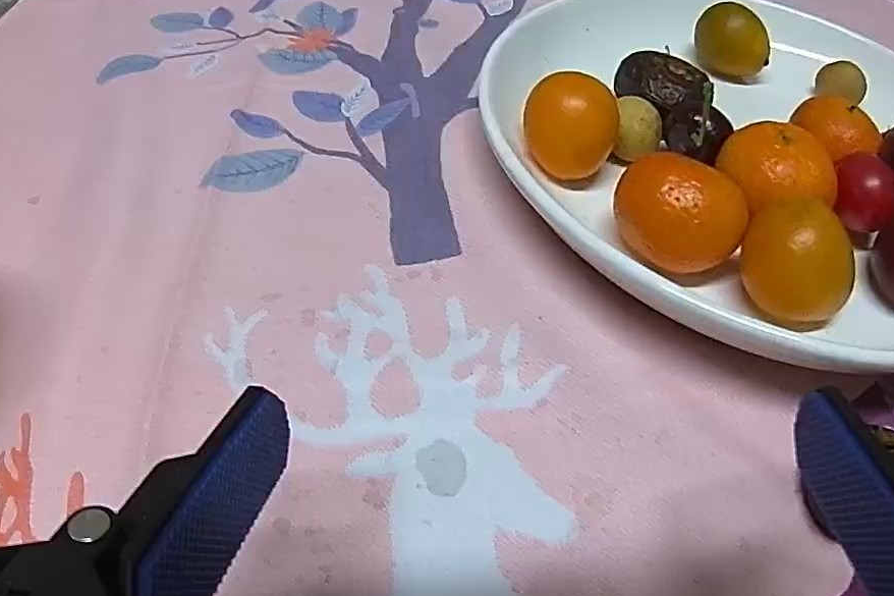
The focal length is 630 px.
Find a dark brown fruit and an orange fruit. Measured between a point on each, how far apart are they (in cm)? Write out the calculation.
Dark brown fruit: at (653, 75), depth ≈ 25.3 cm
Orange fruit: at (681, 214), depth ≈ 18.2 cm
Difference in the image plane ≈ 5.8 cm
Depth difference = 25.3 - 18.2 = 7.1 cm
Distance = √(difference in the image plane² + depth difference²) = √(5.8² + 7.1²) = 9.2 cm
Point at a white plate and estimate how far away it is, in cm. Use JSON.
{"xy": [591, 30], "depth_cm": 30.6}
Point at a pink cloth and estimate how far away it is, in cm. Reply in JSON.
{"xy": [535, 582], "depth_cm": 13.4}
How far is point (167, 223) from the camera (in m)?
0.208
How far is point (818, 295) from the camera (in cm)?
17.3
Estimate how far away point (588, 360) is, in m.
0.183
